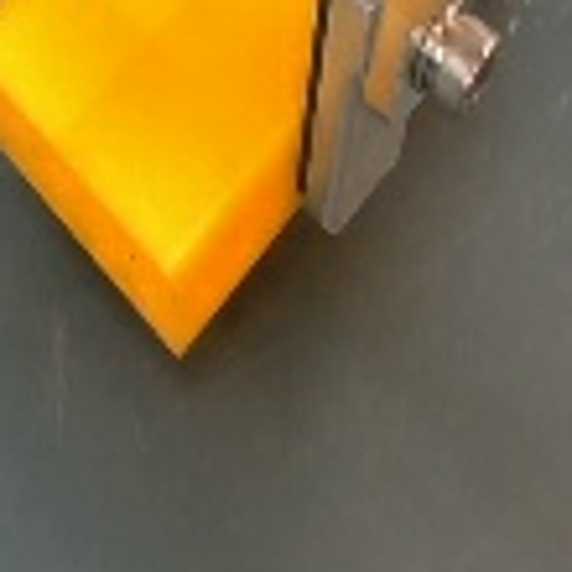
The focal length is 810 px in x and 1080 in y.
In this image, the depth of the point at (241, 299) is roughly 0.155m.
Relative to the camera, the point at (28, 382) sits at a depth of 0.140m.
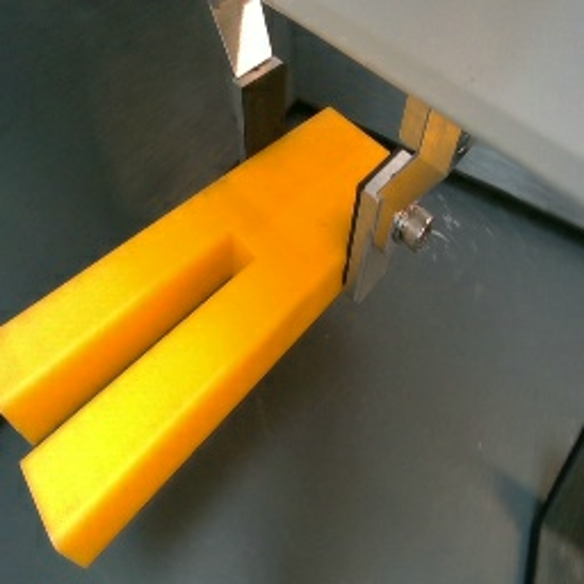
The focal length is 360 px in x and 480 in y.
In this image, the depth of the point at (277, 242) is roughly 0.120m.
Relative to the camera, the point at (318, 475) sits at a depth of 0.152m.
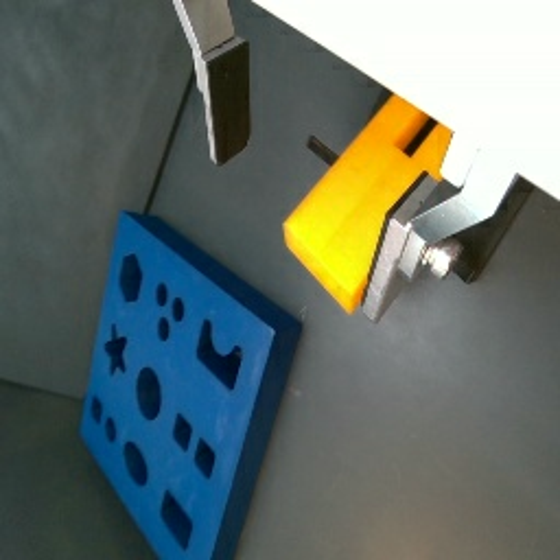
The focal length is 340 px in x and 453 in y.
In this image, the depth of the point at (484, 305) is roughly 0.242m.
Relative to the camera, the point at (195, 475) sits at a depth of 0.327m.
